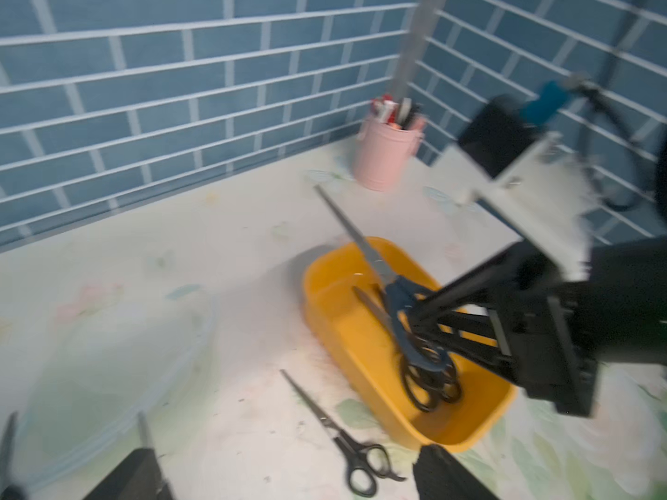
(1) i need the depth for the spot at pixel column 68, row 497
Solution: 23.7 cm
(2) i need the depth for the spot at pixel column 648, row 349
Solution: 15.3 cm
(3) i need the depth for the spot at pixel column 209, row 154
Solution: 53.9 cm
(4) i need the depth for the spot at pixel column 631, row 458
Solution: 42.5 cm
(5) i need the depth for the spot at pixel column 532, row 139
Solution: 17.1 cm
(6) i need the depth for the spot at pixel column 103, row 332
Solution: 33.1 cm
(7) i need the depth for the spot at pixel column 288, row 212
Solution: 53.7 cm
